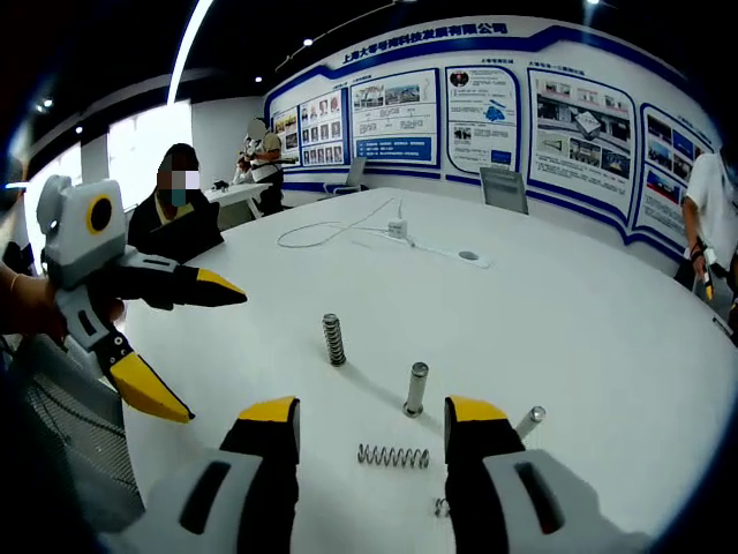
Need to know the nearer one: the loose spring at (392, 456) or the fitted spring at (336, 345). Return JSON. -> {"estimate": "loose spring"}
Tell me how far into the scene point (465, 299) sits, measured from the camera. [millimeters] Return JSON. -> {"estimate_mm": 324}
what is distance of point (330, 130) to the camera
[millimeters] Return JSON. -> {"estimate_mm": 2744}
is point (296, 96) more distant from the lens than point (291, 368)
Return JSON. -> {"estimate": true}
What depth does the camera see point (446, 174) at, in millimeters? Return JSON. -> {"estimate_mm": 2057}
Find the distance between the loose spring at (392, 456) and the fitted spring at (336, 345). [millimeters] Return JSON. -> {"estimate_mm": 113}
